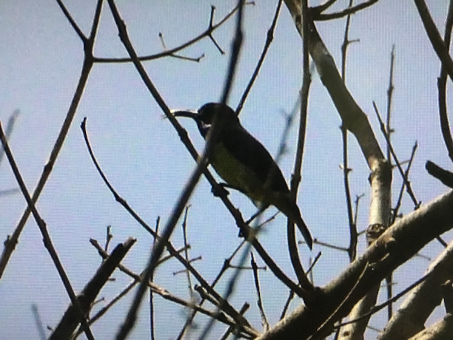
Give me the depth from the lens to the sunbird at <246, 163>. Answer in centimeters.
The sunbird at <246, 163> sits about 56.2 centimeters away.
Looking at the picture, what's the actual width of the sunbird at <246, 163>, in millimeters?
I'd put it at 31 millimeters.
